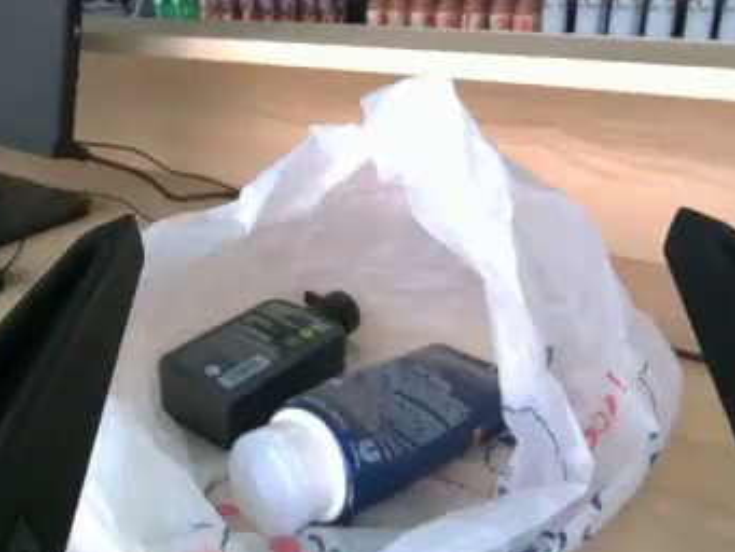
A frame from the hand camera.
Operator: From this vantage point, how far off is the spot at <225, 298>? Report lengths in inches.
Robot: about 18.0 in
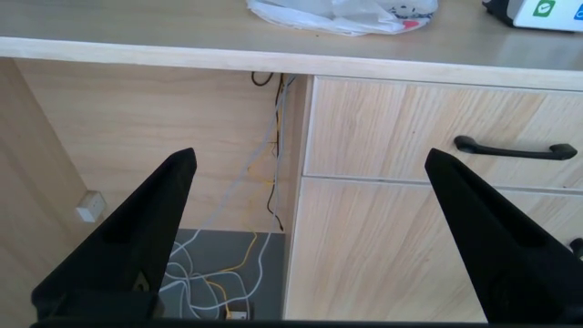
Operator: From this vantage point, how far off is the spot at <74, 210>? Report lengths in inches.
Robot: about 40.8 in
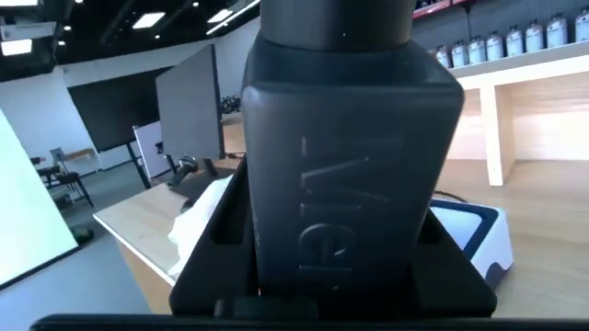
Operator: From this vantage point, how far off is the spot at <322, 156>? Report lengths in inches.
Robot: about 2.2 in
